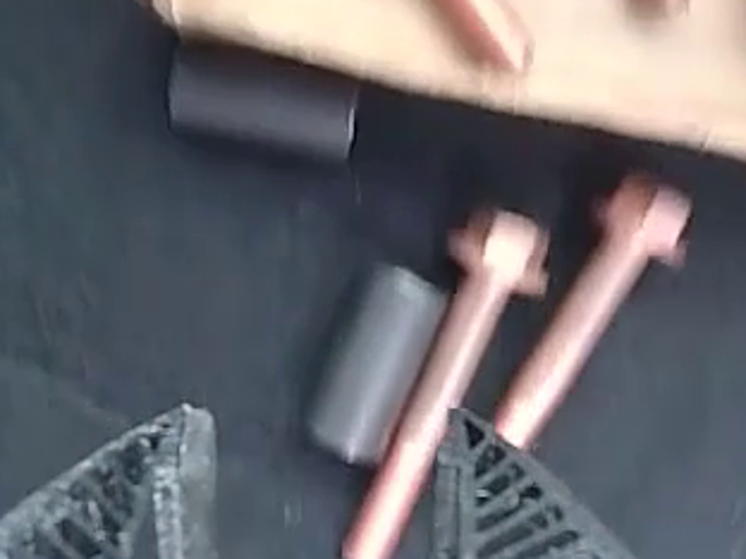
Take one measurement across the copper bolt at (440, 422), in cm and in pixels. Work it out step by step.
Real size ≈ 7.3 cm
Edge pixels: (400, 537), (515, 215)
Size in the image = √((515 - 400)² + (537 - 215)²) = 342 px
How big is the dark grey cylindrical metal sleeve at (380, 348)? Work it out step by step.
Real size ≈ 4.1 cm
Edge pixels: (333, 455), (414, 274)
Size in the image = √((414 - 333)² + (455 - 274)²) = 198 px
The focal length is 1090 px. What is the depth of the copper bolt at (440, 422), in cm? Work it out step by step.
Distance from the camera = focal length · real size / size in the image = 1090 · 7.3 / 342 = 23.3 cm
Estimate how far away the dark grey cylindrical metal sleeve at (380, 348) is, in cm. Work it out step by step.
Distance from the camera = focal length · real size / size in the image = 1090 · 4.1 / 198 = 22.6 cm
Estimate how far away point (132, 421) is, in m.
0.24
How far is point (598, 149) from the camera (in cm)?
22.3
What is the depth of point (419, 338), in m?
0.22
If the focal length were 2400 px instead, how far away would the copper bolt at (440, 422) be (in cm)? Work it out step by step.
Distance from the camera = focal length · real size / size in the image = 2400 · 7.3 / 342 = 51.2 cm
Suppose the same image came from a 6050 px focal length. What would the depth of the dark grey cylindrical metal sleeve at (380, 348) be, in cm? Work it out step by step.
Distance from the camera = focal length · real size / size in the image = 6050 · 4.1 / 198 = 125.3 cm
